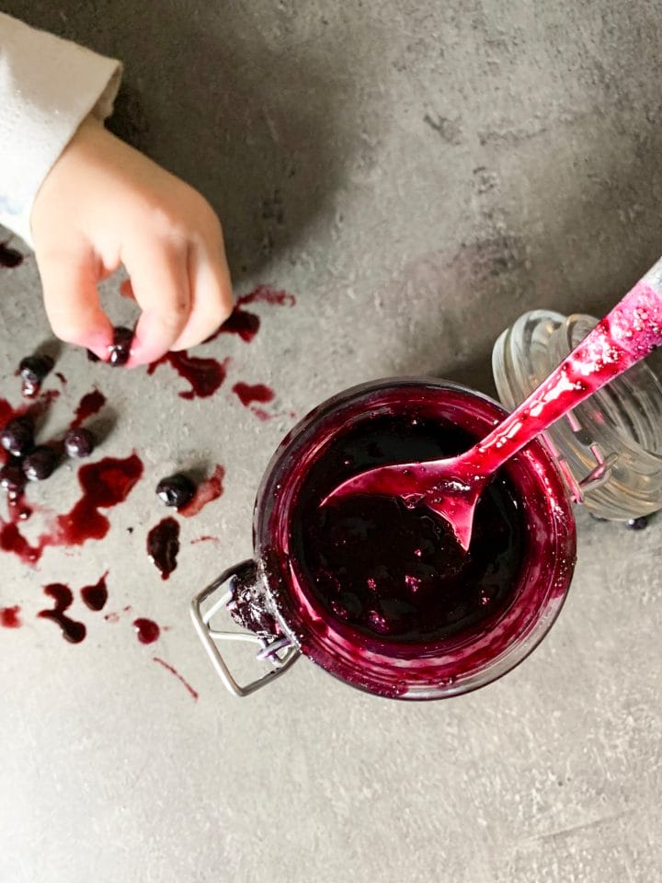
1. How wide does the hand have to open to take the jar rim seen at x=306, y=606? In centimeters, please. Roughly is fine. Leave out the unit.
9
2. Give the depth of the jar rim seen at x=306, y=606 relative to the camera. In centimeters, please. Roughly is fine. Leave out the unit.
33
